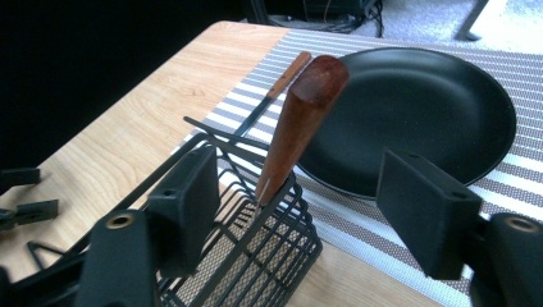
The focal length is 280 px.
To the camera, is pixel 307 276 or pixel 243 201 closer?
pixel 307 276

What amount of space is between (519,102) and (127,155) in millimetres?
463

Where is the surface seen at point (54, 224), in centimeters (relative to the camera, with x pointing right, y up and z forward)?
(-26.8, -8.8, 34.2)

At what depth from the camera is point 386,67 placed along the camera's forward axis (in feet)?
1.08

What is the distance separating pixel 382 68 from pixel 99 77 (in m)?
1.03

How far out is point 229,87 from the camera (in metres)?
0.42

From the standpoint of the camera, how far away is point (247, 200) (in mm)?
272

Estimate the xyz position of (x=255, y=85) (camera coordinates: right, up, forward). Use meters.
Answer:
(-0.023, 0.100, 0.408)

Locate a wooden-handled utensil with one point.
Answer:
[301,124]

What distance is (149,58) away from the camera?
114.8cm

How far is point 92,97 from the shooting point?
1008 millimetres

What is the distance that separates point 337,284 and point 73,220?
1.043ft

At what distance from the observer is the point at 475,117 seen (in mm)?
261

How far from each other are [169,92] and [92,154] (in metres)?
0.15

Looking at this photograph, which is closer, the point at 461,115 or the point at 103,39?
the point at 461,115

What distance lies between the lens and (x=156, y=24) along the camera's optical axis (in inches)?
44.83

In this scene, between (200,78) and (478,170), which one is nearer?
(478,170)

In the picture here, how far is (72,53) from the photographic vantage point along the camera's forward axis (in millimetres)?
922
